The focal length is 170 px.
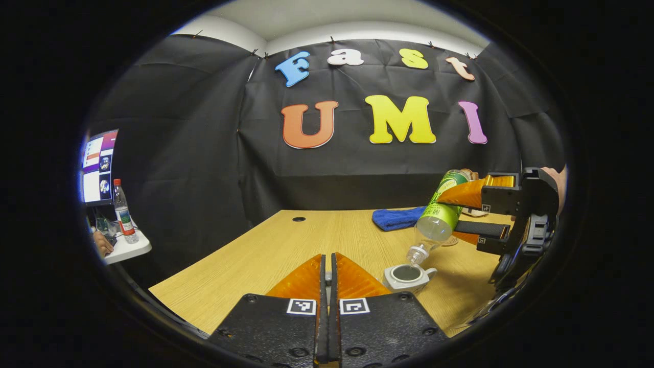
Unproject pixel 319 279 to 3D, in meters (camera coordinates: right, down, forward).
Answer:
(-0.005, 0.073, 0.097)

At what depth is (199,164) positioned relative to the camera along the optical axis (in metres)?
0.60

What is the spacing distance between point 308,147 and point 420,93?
2.297ft

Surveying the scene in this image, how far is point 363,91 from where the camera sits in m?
0.69

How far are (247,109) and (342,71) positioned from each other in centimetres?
61.1

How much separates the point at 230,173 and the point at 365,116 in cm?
76.3

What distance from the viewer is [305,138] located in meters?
0.76

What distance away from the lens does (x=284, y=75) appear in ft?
2.51

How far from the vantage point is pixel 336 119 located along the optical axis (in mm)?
728

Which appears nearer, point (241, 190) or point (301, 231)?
point (301, 231)

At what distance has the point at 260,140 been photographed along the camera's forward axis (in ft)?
2.58

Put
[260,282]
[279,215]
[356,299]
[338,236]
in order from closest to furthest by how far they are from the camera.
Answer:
[356,299], [260,282], [338,236], [279,215]

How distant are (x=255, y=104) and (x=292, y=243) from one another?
0.87m

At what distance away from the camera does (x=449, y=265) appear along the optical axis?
0.745 ft

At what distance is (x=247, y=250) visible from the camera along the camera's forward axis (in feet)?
1.19

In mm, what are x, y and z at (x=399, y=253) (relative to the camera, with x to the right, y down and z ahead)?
(170, 176, 330)

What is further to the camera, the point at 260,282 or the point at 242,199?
the point at 242,199
